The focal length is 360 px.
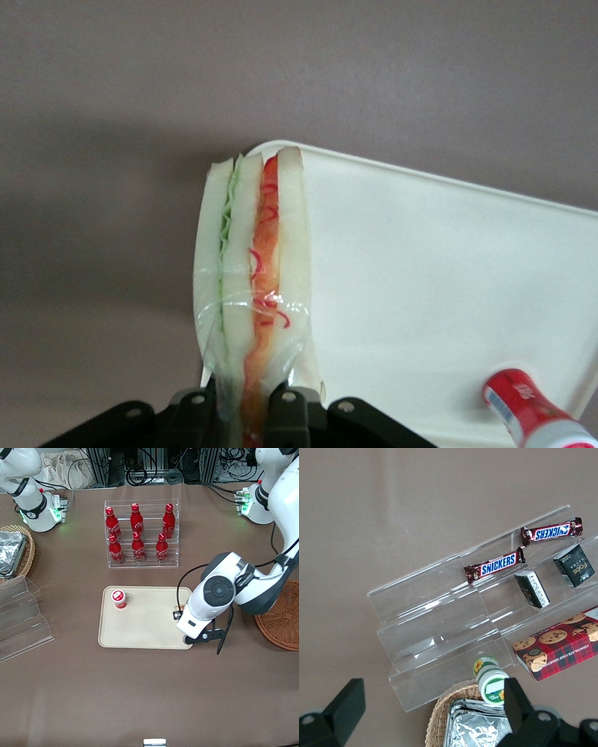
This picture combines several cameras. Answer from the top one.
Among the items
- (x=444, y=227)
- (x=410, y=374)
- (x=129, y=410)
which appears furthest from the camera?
(x=410, y=374)

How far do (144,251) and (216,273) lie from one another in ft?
0.64

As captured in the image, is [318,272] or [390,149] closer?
[390,149]

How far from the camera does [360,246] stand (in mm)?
311

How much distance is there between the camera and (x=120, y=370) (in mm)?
332

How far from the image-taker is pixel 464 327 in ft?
1.13

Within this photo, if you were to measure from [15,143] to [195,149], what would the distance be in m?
0.13

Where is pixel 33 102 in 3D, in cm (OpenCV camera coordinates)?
(-19.5, -9.2, 26.2)

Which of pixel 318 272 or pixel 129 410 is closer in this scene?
pixel 129 410

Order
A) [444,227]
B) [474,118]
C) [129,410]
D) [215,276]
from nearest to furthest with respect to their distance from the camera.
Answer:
[129,410] < [215,276] < [474,118] < [444,227]

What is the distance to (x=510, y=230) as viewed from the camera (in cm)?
31.8

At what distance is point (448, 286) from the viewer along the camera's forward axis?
0.33 meters

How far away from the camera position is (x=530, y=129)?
0.962ft

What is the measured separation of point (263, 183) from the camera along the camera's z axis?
150mm

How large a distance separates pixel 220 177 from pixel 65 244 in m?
0.21

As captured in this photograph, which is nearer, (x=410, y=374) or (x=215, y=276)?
(x=215, y=276)

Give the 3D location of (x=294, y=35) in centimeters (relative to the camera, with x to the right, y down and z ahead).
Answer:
(-0.5, -14.0, 26.0)

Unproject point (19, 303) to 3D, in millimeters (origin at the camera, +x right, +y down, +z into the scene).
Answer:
(-239, 64, 306)

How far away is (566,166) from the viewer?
305 mm

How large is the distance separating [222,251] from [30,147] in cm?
23.1

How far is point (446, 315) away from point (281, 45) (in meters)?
0.27

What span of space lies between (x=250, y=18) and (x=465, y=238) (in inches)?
9.75

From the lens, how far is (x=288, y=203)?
146 millimetres
